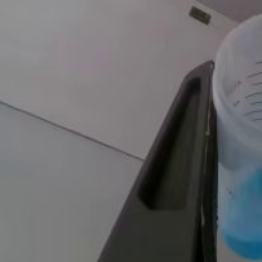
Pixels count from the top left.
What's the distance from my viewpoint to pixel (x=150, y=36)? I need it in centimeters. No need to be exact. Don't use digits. eighty-six centimetres
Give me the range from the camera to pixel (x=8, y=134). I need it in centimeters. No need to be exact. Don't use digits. one hundred five centimetres
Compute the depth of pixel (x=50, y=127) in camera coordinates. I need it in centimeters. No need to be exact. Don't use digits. one hundred six centimetres
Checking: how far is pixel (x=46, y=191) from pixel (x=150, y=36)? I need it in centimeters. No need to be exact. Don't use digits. forty-four centimetres
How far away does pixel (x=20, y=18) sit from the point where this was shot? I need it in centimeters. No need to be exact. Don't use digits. ninety centimetres
